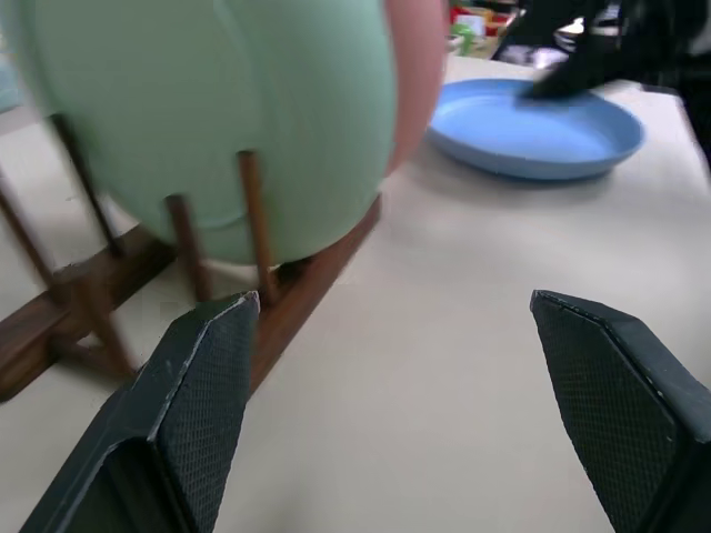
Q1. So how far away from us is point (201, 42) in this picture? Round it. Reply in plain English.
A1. The camera sees point (201, 42) at a depth of 15 cm.

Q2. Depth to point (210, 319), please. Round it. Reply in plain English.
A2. Looking through the camera, point (210, 319) is about 8 cm away.

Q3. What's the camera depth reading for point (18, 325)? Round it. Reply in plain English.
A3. The camera sees point (18, 325) at a depth of 20 cm.

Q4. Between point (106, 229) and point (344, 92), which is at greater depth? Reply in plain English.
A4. Checking point (106, 229) against point (344, 92), the farther from the camera turns out to be point (106, 229).

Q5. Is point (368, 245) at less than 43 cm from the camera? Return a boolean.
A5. True

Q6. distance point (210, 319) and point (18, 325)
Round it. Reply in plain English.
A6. The estimated distance from point (18, 325) to point (210, 319) is 18 cm.

